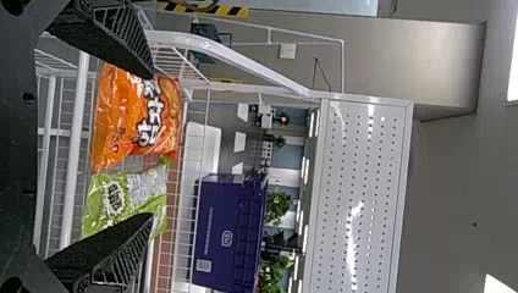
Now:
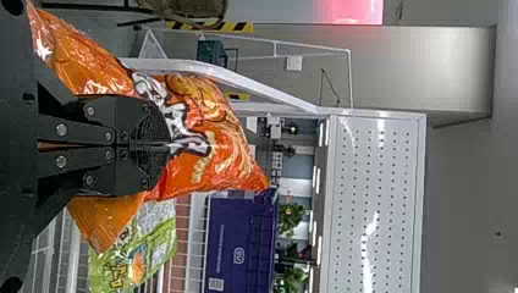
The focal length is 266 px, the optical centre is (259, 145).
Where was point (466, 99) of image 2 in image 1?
[453, 94]
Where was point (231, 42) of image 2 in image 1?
[225, 26]
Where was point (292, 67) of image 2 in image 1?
[285, 55]
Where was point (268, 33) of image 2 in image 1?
[262, 20]
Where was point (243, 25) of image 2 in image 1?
[238, 9]
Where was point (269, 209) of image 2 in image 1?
[258, 193]
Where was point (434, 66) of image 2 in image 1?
[425, 60]
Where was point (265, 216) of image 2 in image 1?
[254, 201]
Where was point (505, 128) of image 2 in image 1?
[487, 124]
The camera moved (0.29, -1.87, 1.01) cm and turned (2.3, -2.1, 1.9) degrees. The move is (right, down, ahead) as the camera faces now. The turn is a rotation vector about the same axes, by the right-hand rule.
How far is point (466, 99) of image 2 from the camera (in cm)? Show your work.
Match in image 1: (453, 94)
Lens distortion: small
Corrected for the turn = (453, 94) rotated by (-2.3, 2.1, -1.9) degrees = (465, 97)
Shift in y = 97 - 99 = -2 px, too small to triangulate
Depth ≈ 202.2 cm
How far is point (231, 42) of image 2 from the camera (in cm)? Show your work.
Match in image 1: (225, 26)
Lens distortion: small
Corrected for the turn = (225, 26) rotated by (-2.3, 2.1, -1.9) degrees = (232, 40)
Shift in y = 40 - 42 = -2 px, too small to triangulate
Depth ≈ 223.9 cm
